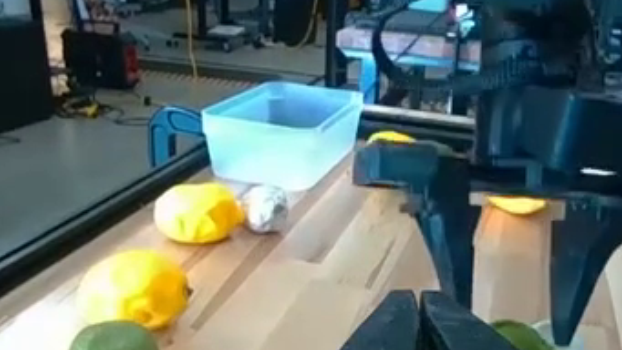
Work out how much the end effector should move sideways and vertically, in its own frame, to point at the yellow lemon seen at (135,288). Move 148 mm to the left and 103 mm down.
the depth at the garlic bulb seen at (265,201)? Depth: 493 mm.
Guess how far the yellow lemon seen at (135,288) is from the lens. Maybe 348 mm.
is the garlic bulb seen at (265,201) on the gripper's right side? Nope.
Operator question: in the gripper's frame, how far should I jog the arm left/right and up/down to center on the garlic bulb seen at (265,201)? In the gripper's own frame, pointing the fingers straight at the garlic bulb seen at (265,201) calls for a shift of 97 mm to the left and 100 mm down.
